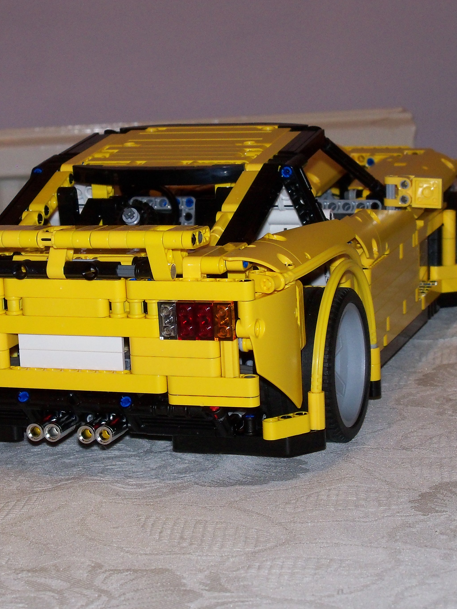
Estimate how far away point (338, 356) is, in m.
0.723
